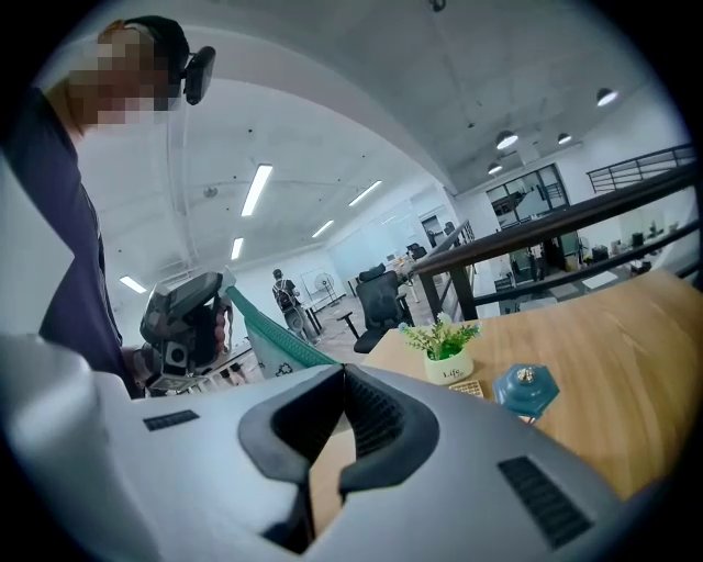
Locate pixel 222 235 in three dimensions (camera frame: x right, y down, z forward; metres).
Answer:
(-3.317, -1.309, 3.705)

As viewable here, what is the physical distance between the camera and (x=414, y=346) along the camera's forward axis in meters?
0.426

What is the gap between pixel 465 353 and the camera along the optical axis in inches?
13.42

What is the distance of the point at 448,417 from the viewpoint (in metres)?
0.047

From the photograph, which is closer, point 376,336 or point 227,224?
point 376,336

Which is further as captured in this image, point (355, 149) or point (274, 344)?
point (355, 149)

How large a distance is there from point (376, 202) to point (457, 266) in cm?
499.8

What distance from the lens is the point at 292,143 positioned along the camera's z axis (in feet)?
7.624

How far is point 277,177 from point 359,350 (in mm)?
3628

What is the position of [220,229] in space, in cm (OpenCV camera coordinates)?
(-321.8, -138.8, 348.9)

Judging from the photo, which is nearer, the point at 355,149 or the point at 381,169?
the point at 355,149

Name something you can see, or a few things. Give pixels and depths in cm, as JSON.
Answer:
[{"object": "pouch", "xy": [268, 336], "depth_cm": 14.7}]

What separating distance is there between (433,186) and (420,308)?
3.686 metres

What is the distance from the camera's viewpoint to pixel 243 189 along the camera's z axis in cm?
278.4

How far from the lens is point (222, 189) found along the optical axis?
244.9cm

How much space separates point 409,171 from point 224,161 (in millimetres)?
4553

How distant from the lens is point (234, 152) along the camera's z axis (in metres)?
1.885

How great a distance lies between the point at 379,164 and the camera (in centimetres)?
396.2
